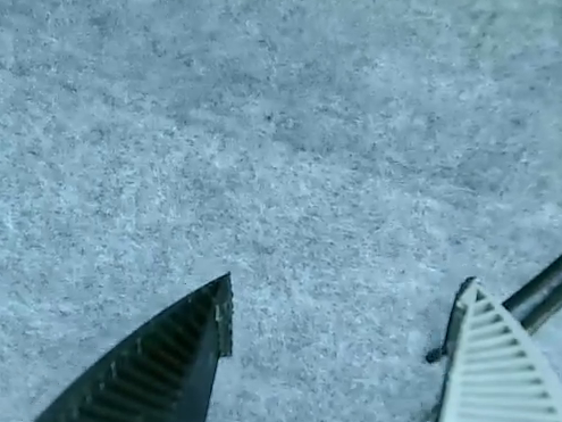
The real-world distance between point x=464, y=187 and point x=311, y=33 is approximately 6 centimetres.
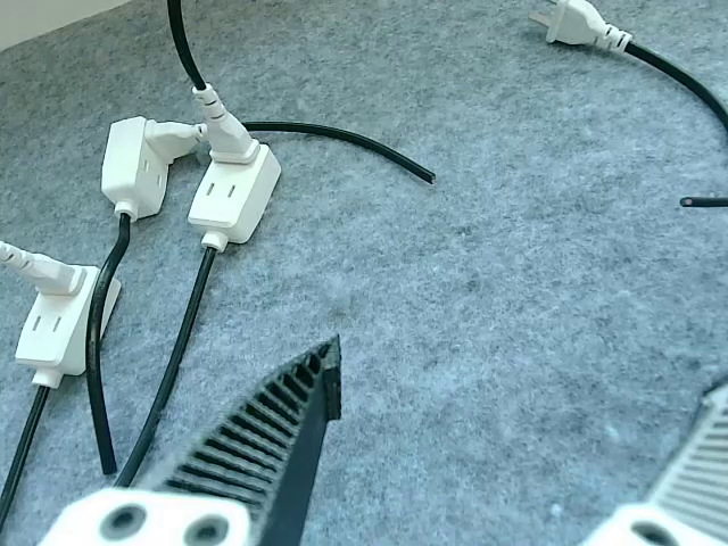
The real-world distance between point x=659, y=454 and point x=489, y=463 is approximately 5 centimetres.
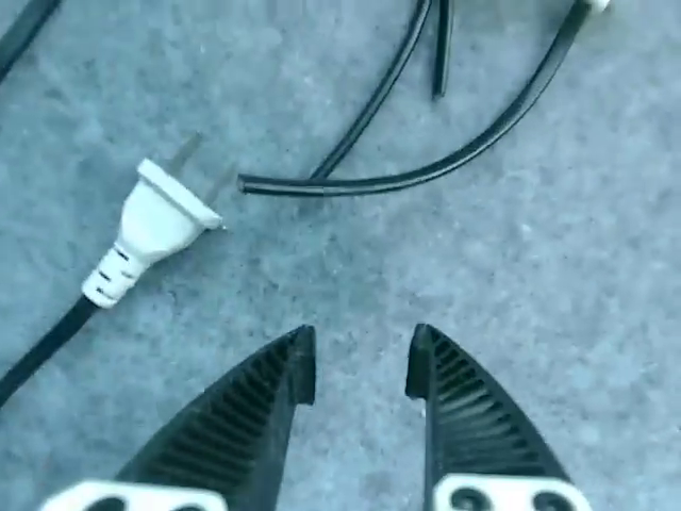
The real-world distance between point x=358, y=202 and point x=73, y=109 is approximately 8 centimetres.
